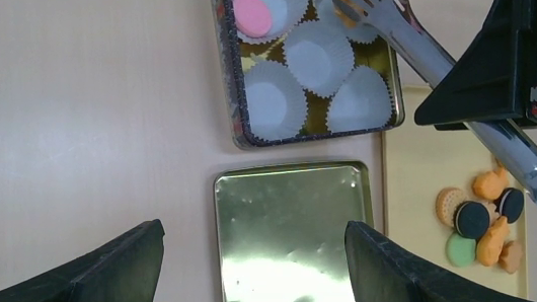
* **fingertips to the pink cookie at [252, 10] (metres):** 0.294
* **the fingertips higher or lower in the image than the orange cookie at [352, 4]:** lower
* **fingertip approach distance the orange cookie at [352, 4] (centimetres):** 27.1
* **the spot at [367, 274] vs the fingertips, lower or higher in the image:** lower
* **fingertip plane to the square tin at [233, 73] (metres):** 0.218
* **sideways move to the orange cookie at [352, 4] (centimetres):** right 8.2
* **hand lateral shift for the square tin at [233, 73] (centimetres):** left 2.5
